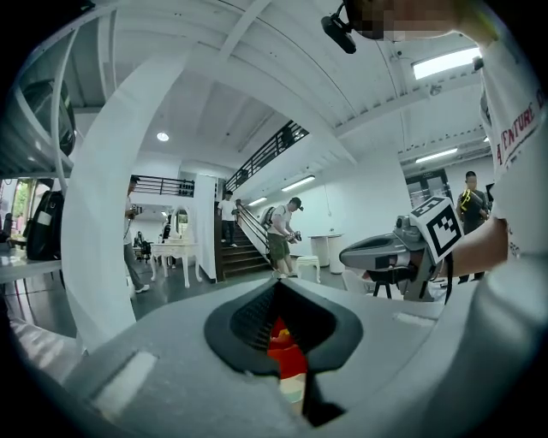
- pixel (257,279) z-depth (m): 2.35
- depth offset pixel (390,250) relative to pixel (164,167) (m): -4.24
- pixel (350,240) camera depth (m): 2.87
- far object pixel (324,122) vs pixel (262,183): pixel (262,183)
